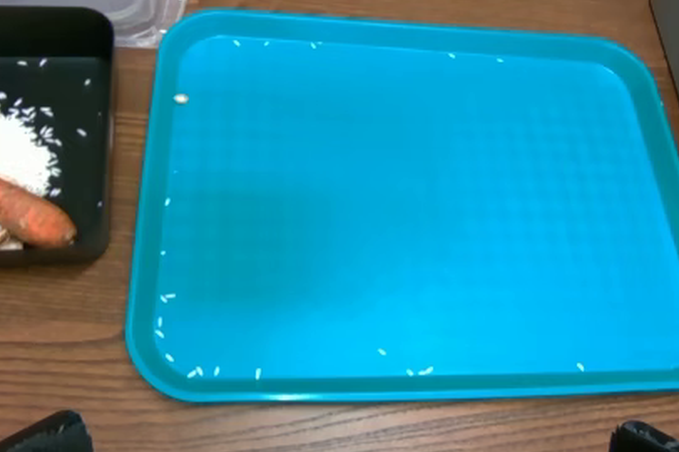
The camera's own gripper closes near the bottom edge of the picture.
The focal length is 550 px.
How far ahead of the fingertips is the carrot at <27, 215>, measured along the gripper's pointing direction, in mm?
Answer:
231 mm.
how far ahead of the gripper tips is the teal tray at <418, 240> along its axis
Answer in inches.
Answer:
11.2 in.
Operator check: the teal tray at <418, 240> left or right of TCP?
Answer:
Right.
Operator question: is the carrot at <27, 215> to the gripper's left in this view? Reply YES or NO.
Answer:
YES.
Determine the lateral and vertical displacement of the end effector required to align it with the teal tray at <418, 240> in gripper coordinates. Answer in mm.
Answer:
48 mm right, then 94 mm down.
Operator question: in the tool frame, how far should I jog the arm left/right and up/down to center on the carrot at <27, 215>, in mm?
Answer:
196 mm left, then 53 mm down.
